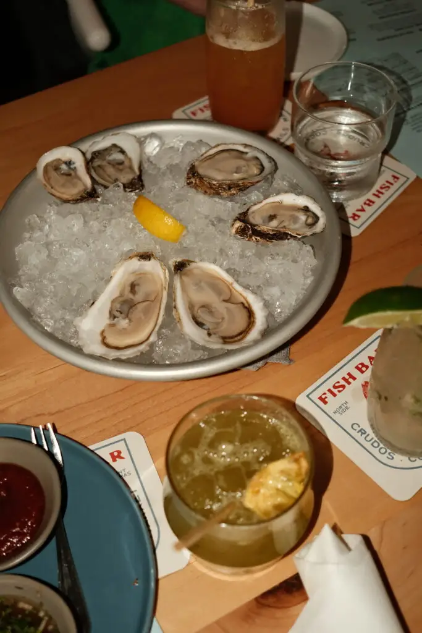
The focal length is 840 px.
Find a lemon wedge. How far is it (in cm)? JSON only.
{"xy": [157, 220], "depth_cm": 60.0}
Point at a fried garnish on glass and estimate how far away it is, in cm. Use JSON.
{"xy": [276, 486], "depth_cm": 47.7}
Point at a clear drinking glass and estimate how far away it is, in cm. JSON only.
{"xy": [226, 476], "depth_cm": 48.8}
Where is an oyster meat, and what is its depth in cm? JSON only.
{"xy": [126, 310], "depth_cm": 58.2}
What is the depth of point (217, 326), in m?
0.567
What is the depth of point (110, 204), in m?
0.635
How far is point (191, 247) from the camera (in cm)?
61.4
